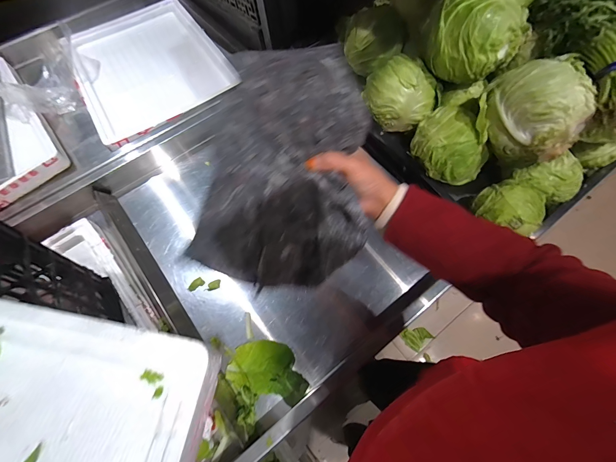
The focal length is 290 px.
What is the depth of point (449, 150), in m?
0.61
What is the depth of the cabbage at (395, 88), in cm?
71.7
